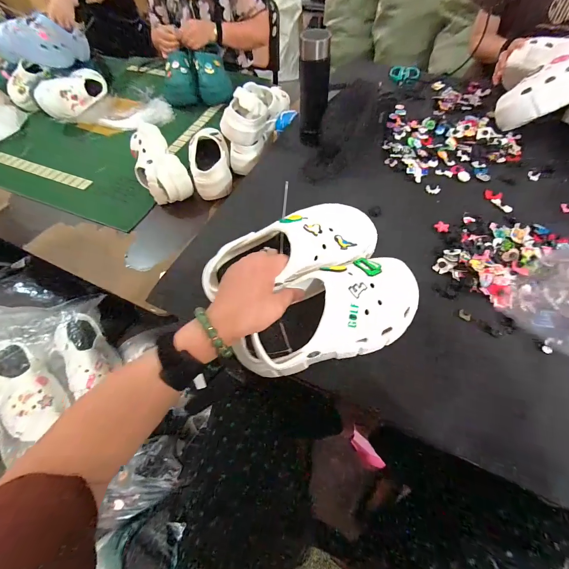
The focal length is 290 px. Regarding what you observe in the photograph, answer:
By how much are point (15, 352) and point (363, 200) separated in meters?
0.821

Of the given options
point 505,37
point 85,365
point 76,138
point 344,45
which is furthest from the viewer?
point 344,45

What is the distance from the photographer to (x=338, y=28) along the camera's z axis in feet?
6.255

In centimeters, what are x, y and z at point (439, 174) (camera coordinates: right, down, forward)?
(33.4, -23.6, 61.4)

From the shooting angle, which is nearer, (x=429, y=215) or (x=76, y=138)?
(x=429, y=215)

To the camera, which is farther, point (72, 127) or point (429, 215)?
point (72, 127)

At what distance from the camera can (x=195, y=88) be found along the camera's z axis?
1006 millimetres

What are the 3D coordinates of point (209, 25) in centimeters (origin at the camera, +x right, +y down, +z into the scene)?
(-26.5, -91.2, 100.4)

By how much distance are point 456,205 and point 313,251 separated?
383 mm

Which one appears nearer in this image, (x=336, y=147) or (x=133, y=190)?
(x=336, y=147)

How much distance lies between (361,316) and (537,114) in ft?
2.099

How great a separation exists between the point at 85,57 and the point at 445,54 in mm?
1593

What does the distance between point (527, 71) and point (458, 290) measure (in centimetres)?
59.3

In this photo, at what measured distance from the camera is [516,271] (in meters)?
0.450

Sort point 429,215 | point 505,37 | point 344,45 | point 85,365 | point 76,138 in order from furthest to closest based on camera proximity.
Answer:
point 344,45
point 76,138
point 505,37
point 85,365
point 429,215

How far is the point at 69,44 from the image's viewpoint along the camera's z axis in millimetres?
963

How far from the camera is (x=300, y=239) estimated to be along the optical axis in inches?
13.88

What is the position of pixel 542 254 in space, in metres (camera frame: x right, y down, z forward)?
(0.426, -0.050, 0.471)

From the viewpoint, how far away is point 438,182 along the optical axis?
603 mm

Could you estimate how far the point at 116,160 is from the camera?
1031 mm

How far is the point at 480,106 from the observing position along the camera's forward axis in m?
0.722

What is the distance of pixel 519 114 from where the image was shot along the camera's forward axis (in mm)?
617

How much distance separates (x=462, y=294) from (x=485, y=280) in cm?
4.2
